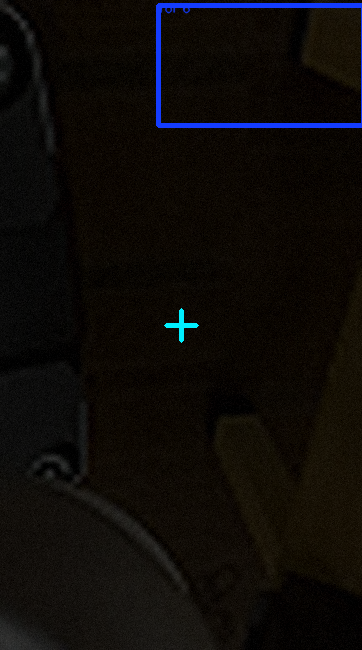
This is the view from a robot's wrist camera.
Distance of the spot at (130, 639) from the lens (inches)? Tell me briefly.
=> Seen from the camera, the spot at (130, 639) lies at a depth of 4 inches.
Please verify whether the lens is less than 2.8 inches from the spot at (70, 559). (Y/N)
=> N.
